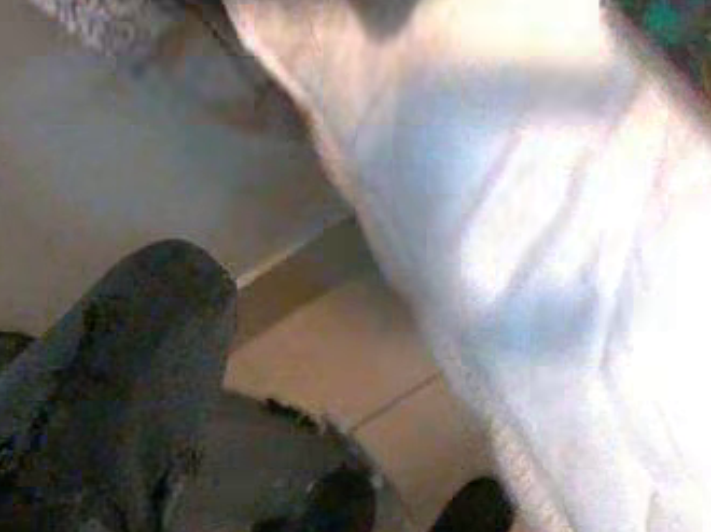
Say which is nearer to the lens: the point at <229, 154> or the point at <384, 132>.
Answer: the point at <384, 132>
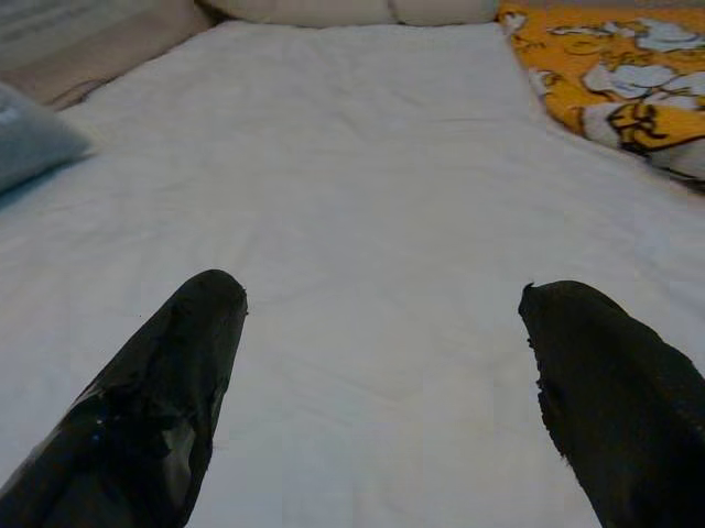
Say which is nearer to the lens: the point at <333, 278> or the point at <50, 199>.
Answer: the point at <333, 278>
